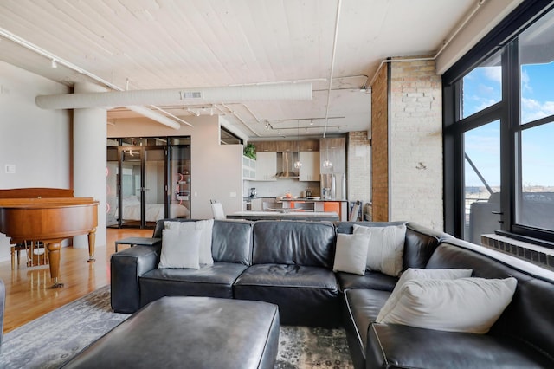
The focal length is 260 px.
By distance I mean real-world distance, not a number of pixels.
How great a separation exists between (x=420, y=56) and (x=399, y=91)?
58 cm

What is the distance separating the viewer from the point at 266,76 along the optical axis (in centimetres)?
455

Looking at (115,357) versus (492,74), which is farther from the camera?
(492,74)

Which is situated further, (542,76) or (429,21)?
(429,21)

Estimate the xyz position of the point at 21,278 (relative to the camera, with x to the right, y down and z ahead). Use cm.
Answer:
(-327, 120, 336)

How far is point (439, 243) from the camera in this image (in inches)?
81.2

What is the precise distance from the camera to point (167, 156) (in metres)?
7.16

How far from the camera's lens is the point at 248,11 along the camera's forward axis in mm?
2850

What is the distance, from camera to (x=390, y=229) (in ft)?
8.11

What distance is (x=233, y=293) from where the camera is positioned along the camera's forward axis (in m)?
2.27

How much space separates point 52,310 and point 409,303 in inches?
122

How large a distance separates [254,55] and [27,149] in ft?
13.3

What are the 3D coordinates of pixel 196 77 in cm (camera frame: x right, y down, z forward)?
(-141, -186, 458)

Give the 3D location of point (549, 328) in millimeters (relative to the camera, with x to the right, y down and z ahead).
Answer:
(1068, 565, 1031)

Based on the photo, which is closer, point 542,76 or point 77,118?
point 542,76

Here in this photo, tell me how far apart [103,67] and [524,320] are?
5.45 metres

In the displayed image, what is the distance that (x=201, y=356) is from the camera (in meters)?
1.15

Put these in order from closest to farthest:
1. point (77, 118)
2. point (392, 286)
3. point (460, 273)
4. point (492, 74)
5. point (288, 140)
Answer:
point (460, 273)
point (392, 286)
point (492, 74)
point (77, 118)
point (288, 140)

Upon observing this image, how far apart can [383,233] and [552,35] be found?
2.20 m

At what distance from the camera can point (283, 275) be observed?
233cm

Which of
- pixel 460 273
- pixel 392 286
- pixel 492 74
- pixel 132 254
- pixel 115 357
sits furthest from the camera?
pixel 492 74

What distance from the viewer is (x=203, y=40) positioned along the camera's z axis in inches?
134

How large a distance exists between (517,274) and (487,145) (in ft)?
7.71
